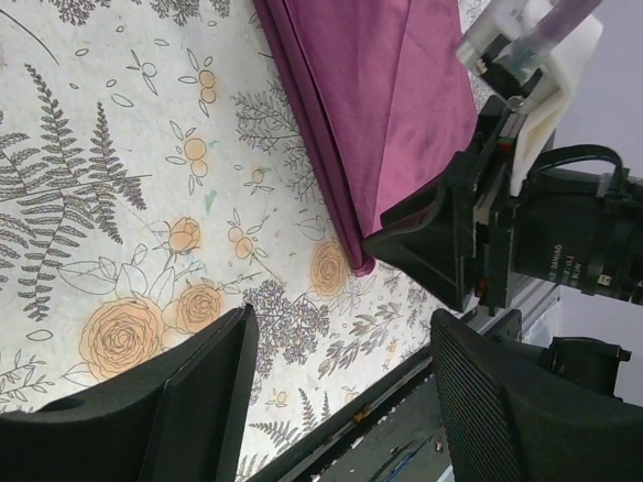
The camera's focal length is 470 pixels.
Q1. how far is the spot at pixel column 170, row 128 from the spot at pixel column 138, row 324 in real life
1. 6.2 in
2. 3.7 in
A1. 2

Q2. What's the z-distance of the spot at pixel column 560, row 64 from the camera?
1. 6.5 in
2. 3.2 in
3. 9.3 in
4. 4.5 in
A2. 1

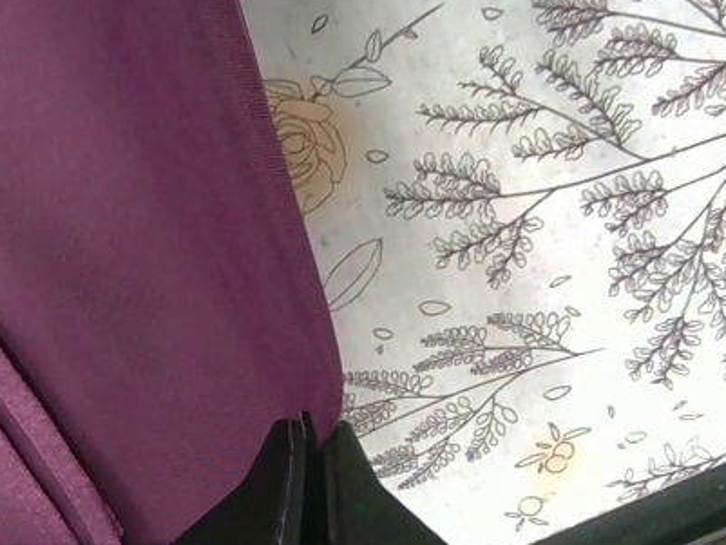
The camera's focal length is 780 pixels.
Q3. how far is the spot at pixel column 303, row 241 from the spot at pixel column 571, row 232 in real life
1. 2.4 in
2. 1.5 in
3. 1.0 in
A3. 1

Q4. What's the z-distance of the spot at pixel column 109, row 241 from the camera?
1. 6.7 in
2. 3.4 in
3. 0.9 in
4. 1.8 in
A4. 1

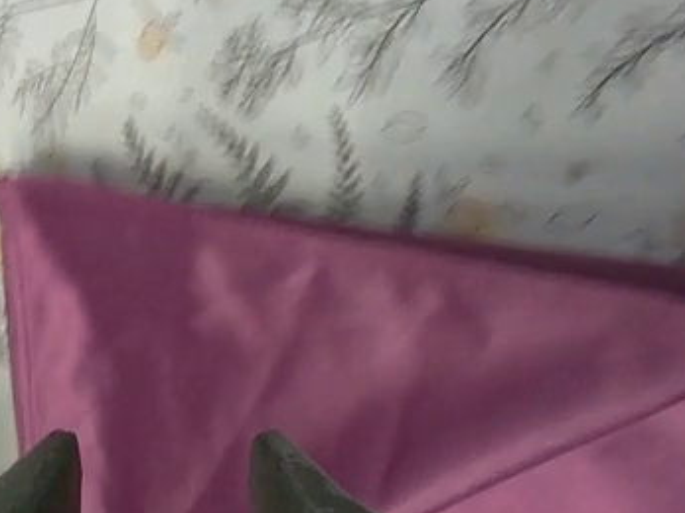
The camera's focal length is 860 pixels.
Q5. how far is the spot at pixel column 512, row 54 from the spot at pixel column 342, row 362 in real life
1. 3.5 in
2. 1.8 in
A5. 1

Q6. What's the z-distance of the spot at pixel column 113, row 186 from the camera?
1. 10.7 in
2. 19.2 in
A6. 1

